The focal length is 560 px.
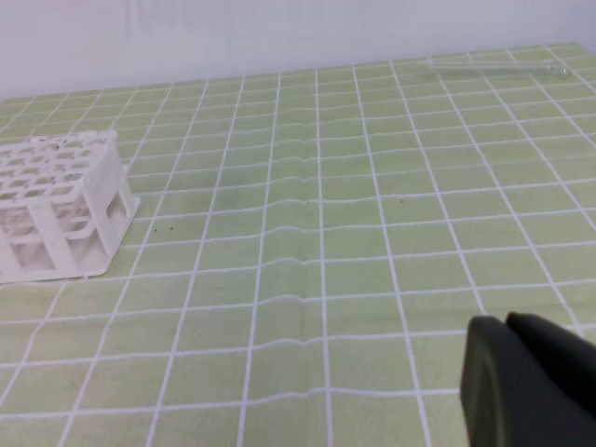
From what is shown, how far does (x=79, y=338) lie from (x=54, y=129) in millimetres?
386

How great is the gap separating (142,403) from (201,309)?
0.077 metres

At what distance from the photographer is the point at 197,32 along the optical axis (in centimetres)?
73.7

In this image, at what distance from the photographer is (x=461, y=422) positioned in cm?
27.9

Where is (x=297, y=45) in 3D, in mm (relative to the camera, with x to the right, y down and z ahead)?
(12, -254, 744)

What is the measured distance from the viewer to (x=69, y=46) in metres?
0.752

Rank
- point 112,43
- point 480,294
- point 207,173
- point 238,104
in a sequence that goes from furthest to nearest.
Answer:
1. point 112,43
2. point 238,104
3. point 207,173
4. point 480,294

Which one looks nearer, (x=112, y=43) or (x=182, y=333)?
(x=182, y=333)

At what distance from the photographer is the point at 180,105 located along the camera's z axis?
0.691m

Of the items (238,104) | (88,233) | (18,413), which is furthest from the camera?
(238,104)

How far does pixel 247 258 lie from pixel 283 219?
0.055m

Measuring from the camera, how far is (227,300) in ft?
1.241

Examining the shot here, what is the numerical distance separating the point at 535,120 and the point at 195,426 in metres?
0.434

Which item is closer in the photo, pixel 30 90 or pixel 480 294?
pixel 480 294

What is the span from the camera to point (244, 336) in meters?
0.347

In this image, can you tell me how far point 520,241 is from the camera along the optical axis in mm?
394

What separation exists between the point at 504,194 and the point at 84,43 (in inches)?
22.70

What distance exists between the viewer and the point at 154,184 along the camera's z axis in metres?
0.527

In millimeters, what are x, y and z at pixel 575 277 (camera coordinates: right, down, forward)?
(180, 24, 357)

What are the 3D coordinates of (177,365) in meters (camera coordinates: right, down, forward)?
(-0.065, 0.074, 0.335)

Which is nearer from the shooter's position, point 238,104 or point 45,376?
point 45,376

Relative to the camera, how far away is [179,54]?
0.755 meters

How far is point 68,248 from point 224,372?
0.156 meters
